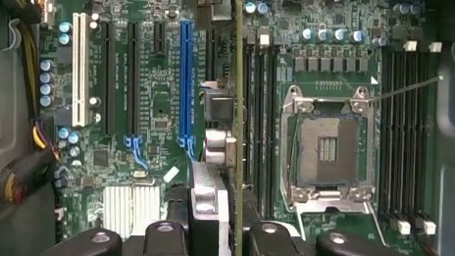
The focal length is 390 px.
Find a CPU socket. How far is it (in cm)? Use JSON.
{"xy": [324, 152], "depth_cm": 31.1}
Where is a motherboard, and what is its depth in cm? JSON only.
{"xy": [158, 109], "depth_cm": 30.6}
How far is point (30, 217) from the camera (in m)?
0.24
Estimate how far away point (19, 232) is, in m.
0.23
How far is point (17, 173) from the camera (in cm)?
23.8
